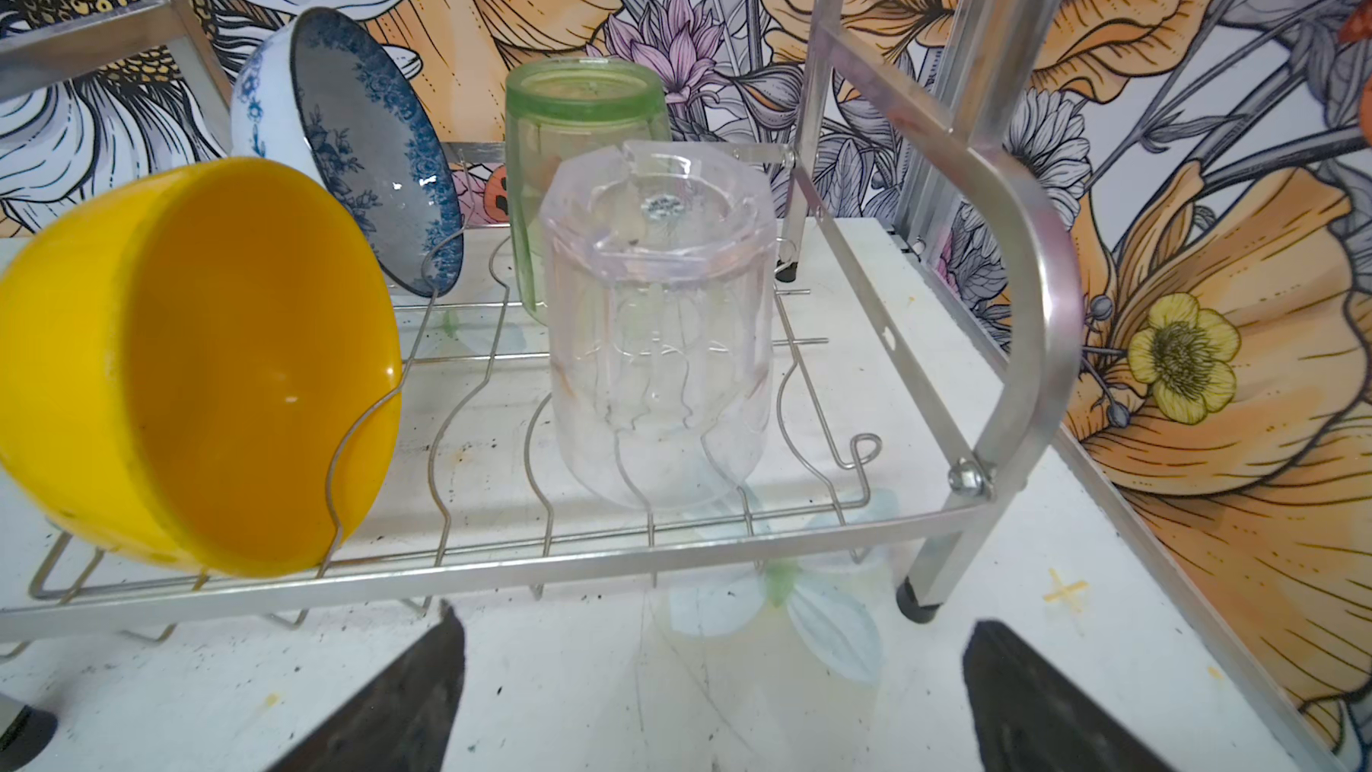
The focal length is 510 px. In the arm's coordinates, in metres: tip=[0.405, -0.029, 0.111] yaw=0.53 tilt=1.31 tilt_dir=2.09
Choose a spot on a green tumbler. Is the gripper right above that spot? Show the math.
Green tumbler: at (580, 105)
Spot straight below the gripper: below the image
Offset right in the image ≈ -0.051 m
Offset up in the image ≈ 0.163 m
Image right, in the arm's axes = (cos(yaw), sin(yaw)) = (cos(0.53), sin(0.53)) = (0.863, 0.506)
Image up, in the arm's axes = (-sin(yaw), cos(yaw)) = (-0.506, 0.863)
Move = offset right × image right + offset up × image up = -0.051 × (0.863, 0.506) + 0.163 × (-0.506, 0.863) = (-0.126, 0.115) m
Goal = tip + move = (0.405, -0.029) + (-0.126, 0.115) = (0.279, 0.086) m
Distance to move = √((-0.126)² + 0.115²) = 0.171 m
Lined up (within 0.02 m)? 0.171 ≥ 0.02, so no
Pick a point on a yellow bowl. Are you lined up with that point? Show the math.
Yellow bowl: at (149, 368)
Spot straight below the gripper: below the image
Offset right in the image ≈ -0.129 m
Offset up in the image ≈ 0.050 m
Image right, in the arm's axes = (cos(yaw), sin(yaw)) = (cos(0.53), sin(0.53)) = (0.863, 0.506)
Image up, in the arm's axes = (-sin(yaw), cos(yaw)) = (-0.506, 0.863)
Move = offset right × image right + offset up × image up = -0.129 × (0.863, 0.506) + 0.050 × (-0.506, 0.863) = (-0.137, -0.022) m
Goal = tip + move = (0.405, -0.029) + (-0.137, -0.022) = (0.268, -0.051) m
Distance to move = √((-0.137)² + (-0.022)²) = 0.139 m
Lined up (within 0.02 m)? 0.139 ≥ 0.02, so no
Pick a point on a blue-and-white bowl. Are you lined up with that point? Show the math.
Blue-and-white bowl: at (327, 105)
Spot straight below the gripper: below the image
Offset right in the image ≈ -0.169 m
Offset up in the image ≈ 0.201 m
Image right, in the arm's axes = (cos(yaw), sin(yaw)) = (cos(0.53), sin(0.53)) = (0.863, 0.506)
Image up, in the arm's axes = (-sin(yaw), cos(yaw)) = (-0.506, 0.863)
Move = offset right × image right + offset up × image up = -0.169 × (0.863, 0.506) + 0.201 × (-0.506, 0.863) = (-0.248, 0.088) m
Goal = tip + move = (0.405, -0.029) + (-0.248, 0.088) = (0.157, 0.059) m
Distance to move = √((-0.248)² + 0.088²) = 0.263 m
Lined up (within 0.02 m)? 0.263 ≥ 0.02, so no
